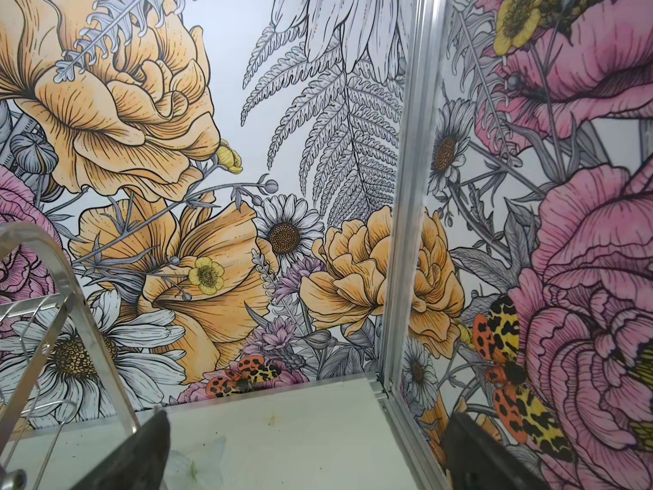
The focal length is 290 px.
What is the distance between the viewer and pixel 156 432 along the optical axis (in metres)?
0.076

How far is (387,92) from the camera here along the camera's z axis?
17.77 inches

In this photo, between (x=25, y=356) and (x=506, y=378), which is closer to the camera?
(x=506, y=378)

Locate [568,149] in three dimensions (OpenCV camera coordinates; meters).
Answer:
(0.205, -0.075, 0.267)

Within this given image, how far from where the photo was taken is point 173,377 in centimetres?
52.2

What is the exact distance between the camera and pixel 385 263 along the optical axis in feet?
1.808

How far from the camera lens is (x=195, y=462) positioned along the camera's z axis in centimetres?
43.2

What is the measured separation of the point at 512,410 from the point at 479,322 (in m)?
0.097

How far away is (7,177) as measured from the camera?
366mm

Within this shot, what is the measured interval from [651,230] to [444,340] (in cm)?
28.3

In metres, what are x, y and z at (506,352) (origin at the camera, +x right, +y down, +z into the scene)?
(0.207, 0.117, 0.341)

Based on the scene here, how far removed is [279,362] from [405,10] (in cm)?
57.8

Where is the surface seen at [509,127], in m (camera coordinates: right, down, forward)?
(0.189, -0.113, 0.324)

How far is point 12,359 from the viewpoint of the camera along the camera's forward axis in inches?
17.28

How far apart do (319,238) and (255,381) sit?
314mm

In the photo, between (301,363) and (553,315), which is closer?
(553,315)

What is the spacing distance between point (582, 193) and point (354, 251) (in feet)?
1.049

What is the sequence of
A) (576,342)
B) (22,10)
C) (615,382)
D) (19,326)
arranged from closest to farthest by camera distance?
(615,382)
(576,342)
(22,10)
(19,326)

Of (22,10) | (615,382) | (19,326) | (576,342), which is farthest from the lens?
(19,326)

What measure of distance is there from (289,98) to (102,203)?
30.5cm

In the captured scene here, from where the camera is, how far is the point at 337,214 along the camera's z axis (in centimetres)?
49.6

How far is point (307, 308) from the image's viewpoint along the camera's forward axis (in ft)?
1.784

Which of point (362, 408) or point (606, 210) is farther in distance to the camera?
point (362, 408)
